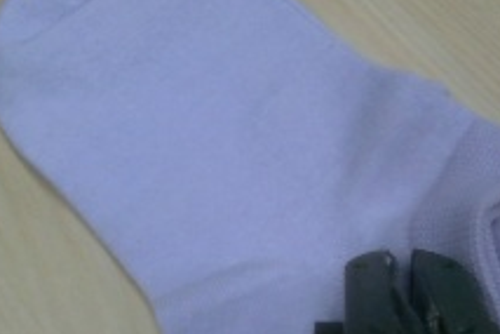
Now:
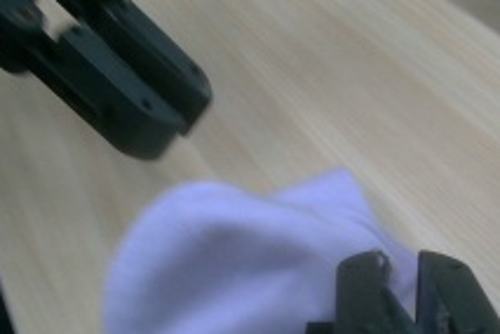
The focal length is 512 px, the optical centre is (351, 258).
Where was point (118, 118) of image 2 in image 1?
moved
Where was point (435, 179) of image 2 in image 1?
out of view
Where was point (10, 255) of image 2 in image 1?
out of view
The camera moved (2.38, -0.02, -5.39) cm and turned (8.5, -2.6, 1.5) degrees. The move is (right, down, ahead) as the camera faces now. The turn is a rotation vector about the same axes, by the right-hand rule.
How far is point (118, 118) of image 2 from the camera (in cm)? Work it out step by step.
In image 1: it moved, so can't triangulate
Depth by eye ≈ 14.9 cm
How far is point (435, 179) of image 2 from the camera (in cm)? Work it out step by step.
In image 1: out of view, so can't triangulate
Depth by eye ≈ 19.7 cm
